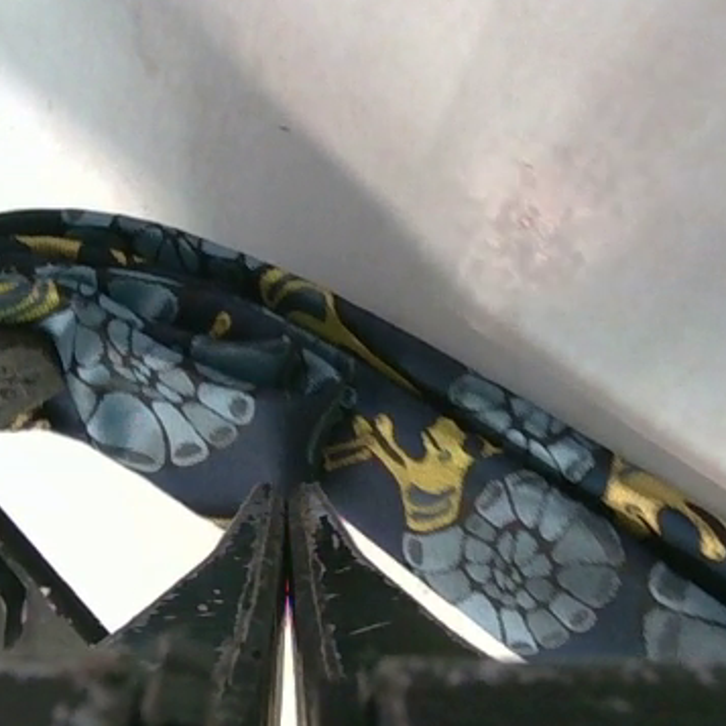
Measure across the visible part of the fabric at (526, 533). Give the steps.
Actual size ≈ 3.7 cm
Endpoints: (482, 624), (577, 433)
Apparent size = √((577 - 482)² + (624 - 433)²) = 213 px
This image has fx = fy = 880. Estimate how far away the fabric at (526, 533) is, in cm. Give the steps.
Depth = focal length · actual size / apparent size = 880 · 3.7 / 213 = 15.3 cm
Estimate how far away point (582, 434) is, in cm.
14.5
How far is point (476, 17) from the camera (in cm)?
12.8
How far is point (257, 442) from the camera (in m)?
0.153
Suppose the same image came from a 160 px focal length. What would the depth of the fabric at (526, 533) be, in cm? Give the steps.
Depth = focal length · actual size / apparent size = 160 · 3.7 / 213 = 2.8 cm
